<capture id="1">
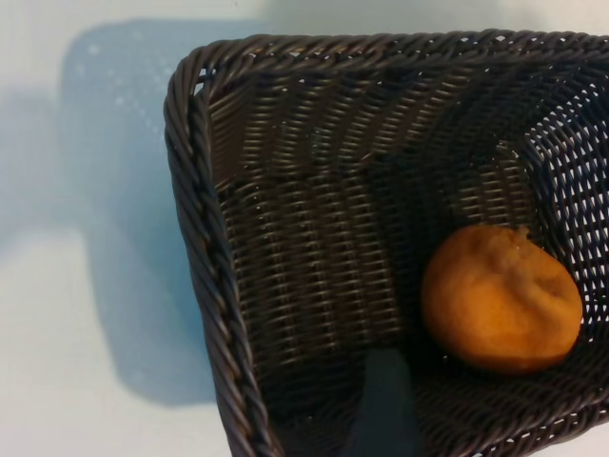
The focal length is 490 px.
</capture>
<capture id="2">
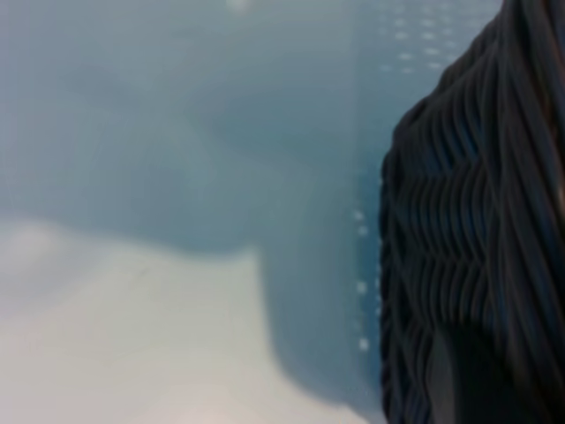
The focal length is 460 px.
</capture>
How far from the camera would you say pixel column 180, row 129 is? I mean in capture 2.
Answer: About 195 mm
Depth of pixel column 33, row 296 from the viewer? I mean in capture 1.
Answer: About 202 mm
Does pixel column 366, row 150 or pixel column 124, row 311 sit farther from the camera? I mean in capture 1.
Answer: Pixel column 366, row 150
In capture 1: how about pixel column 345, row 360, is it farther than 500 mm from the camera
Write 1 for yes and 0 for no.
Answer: 0
